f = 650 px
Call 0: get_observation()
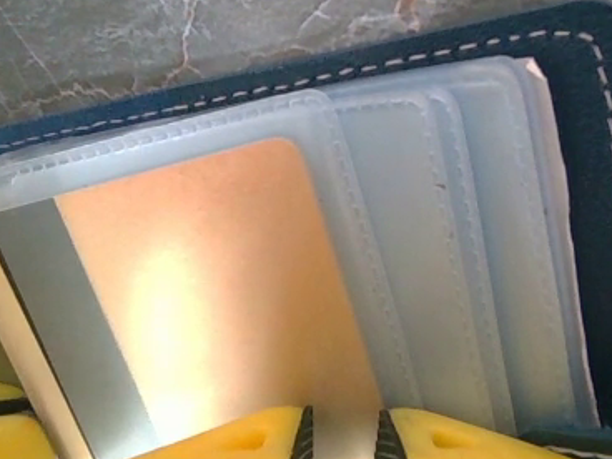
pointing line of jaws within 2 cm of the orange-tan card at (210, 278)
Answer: No.
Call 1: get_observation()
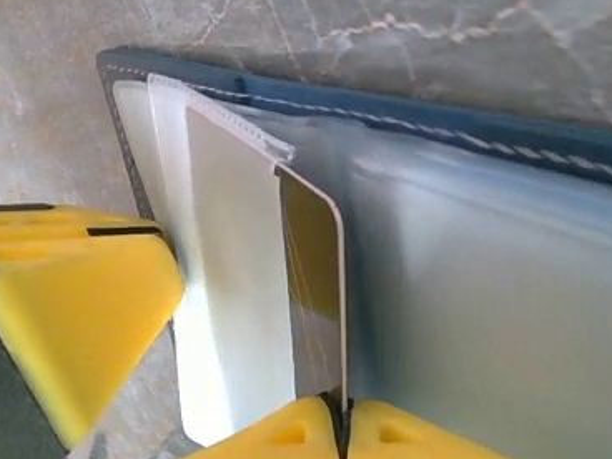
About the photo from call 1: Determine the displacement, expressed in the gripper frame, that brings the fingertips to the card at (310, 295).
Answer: Left by 0.6 cm, up by 1.5 cm and forward by 1.3 cm.
